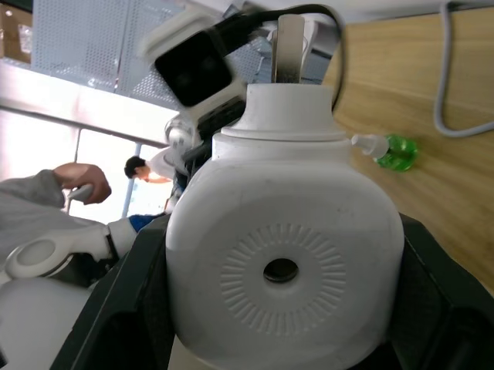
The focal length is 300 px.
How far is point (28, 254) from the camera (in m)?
0.323
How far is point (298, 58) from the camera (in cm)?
8.2
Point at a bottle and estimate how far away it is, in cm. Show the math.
Pixel: (394, 152)
Edge pixels: (379, 164), (387, 135)
Size in pixels = √((387 − 379)² + (164 − 135)²) = 30 px
True size ≈ 3.8 cm
Depth = focal length × true size / size in pixels = 300 × 3.8 / 30 = 38.0 cm
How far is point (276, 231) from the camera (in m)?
0.069
